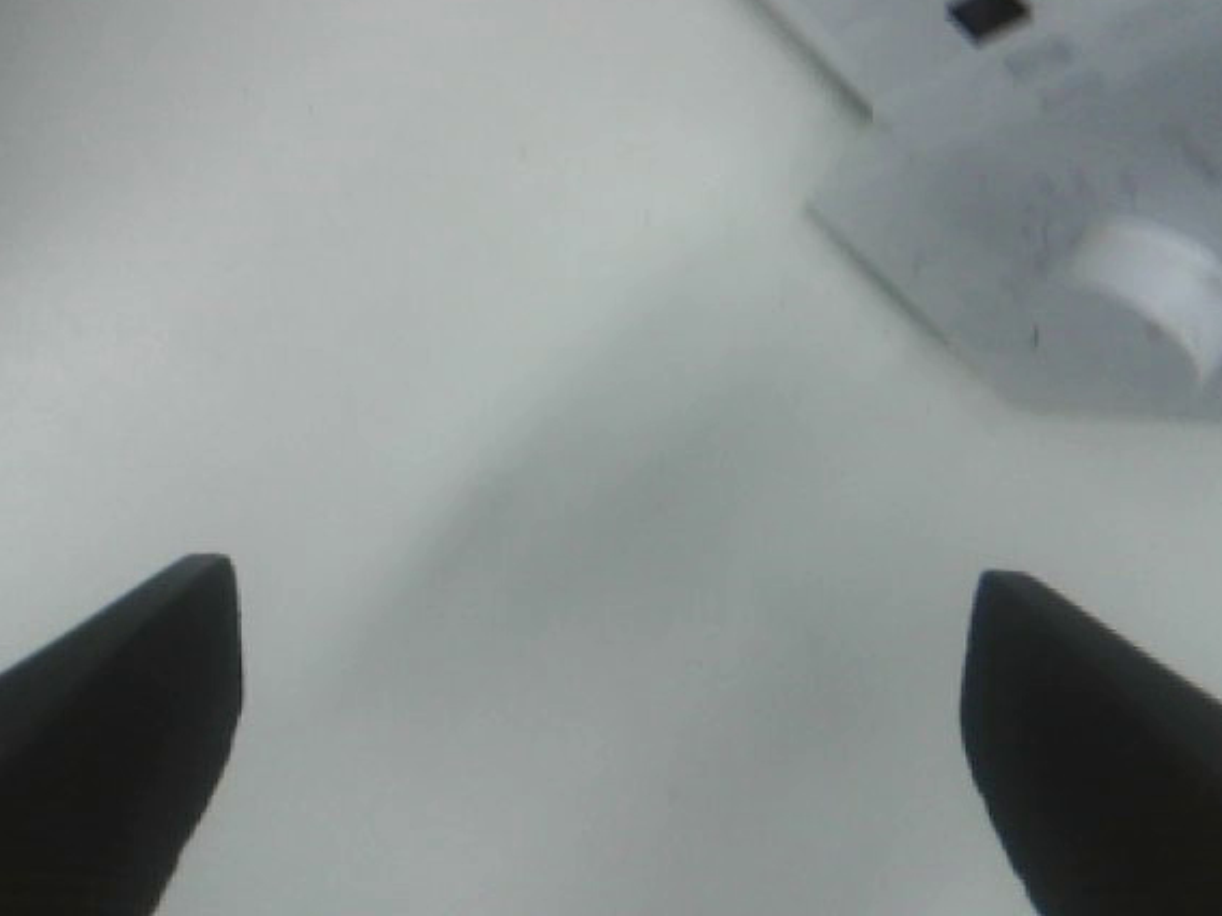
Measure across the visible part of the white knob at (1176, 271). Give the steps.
Real size ~ 1.7 cm
Opposite edges: (1140, 318), (1200, 241)
Size in the image = sqrt((1200 - 1140)**2 + (318 - 241)**2) = 98 px
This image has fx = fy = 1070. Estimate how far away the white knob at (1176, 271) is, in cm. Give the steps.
Distance from the camera = focal length * real size / size in the image = 1070 * 1.7 / 98 = 18.6 cm
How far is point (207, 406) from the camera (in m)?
0.268
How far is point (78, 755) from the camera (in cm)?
8.2
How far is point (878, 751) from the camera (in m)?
0.305
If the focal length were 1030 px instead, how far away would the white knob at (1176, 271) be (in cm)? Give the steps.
Distance from the camera = focal length * real size / size in the image = 1030 * 1.7 / 98 = 17.9 cm
